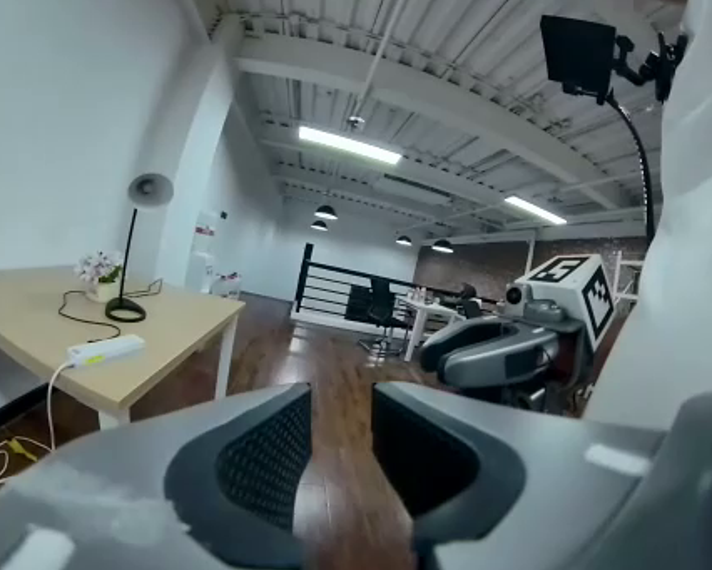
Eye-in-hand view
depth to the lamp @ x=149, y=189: 0.61 meters
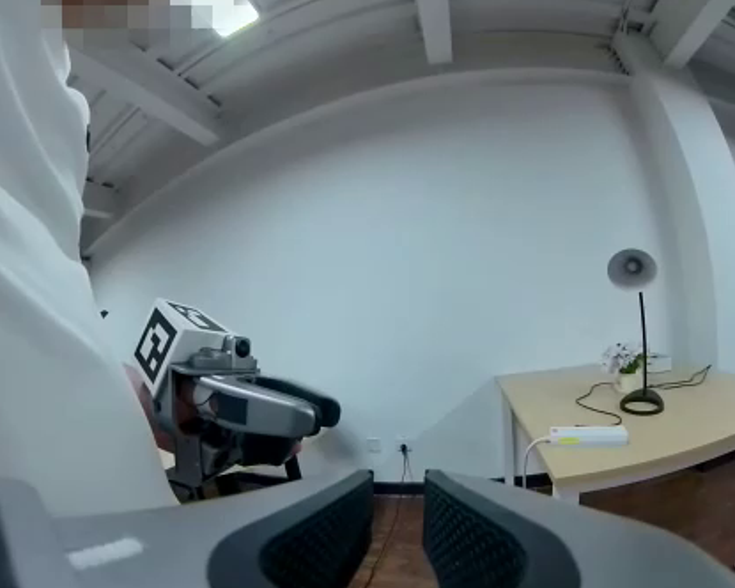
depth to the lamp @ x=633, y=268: 0.57 meters
